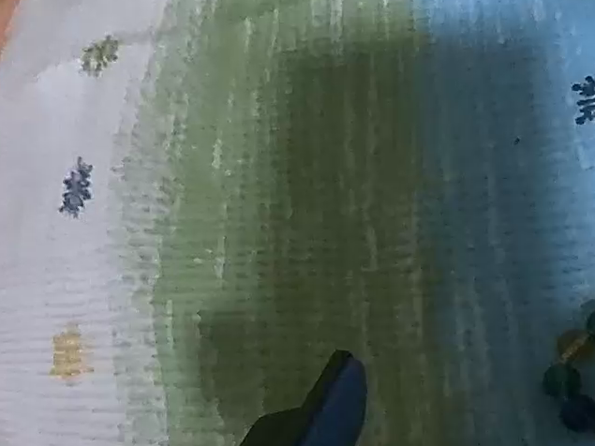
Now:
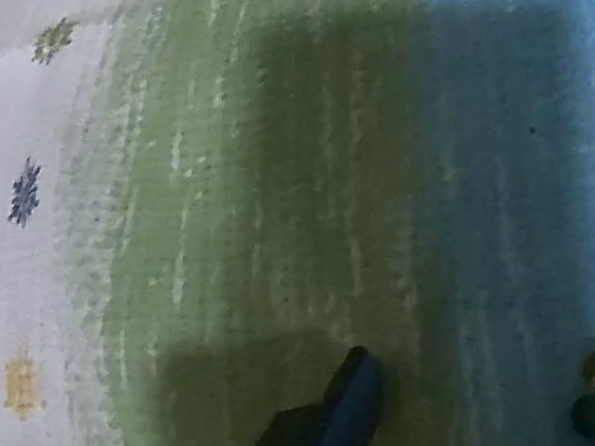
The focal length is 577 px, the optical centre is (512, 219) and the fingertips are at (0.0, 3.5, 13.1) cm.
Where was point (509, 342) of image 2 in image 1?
[494, 308]
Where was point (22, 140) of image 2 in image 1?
[73, 143]
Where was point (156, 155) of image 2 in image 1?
[198, 156]
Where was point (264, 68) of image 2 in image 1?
[292, 86]
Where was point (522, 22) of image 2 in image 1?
[509, 51]
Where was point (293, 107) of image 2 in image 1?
[318, 120]
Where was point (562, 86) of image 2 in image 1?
[540, 105]
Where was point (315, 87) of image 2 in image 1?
[337, 103]
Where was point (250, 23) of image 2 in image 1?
[280, 48]
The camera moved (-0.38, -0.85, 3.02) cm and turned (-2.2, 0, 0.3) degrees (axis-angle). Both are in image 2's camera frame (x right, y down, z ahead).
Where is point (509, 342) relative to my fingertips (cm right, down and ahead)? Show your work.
Same point in image 1: (494, 308)
Lens distortion: small
Corrected for the turn = (494, 308) rotated by (2.2, 0, -0.3) degrees = (494, 286)
Parallax in y = 286 - 342 = -56 px
Pixels from centre = 286 - 219 = 67 px
Depth = (focal length × move down - pixels from centre × move ahead) / parallax = (577 × (-0.85) - 67 × 3.02) / (-56) = (-490.45 - 202.34) / (-56) = -692.79 / (-56) = 12.4 cm
Right of the camera = (x - centre x) × depth / focal length = (509 - 512) × 12.4 / 577 = -0.1 cm
Down from the camera = (y - centre y) × depth / focal length = (342 - 219) × 12.4 / 577 = 2.6 cm
Offset = (right, down, depth) - fingertips = (-0.1, 2.6, 12.4) - (0.0, 3.5, 13.1) = (-0.1, -0.9, -0.7) cm
Between the fingers? yes
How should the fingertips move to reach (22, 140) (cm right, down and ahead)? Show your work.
Same point in image 1: (73, 143)
Lens distortion: too large to triangulate
Depth by eye ≈ 14.0 cm
Right of the camera ≈ -16.5 cm
Down from the camera ≈ -2.7 cm
Offset = (right, down, depth) - fingertips = (-16.5, -2.7, 14.0) - (0.0, 3.5, 13.1) = (-16.5, -6.2, 0.9) cm
Between the fingers? no
